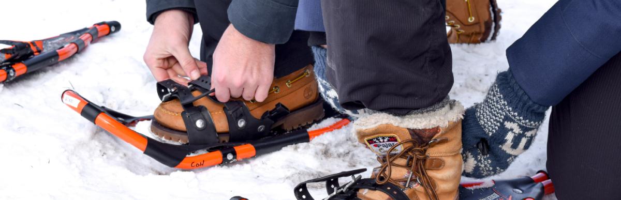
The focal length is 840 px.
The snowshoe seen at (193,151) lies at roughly 1.357 meters from the camera.
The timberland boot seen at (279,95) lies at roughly 1.414 meters from the camera.
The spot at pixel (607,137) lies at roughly 1.080 meters from the camera.
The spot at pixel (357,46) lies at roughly 1.011 meters from the camera.
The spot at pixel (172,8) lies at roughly 1.434 meters from the camera.
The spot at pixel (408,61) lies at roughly 1.022 meters from the camera.
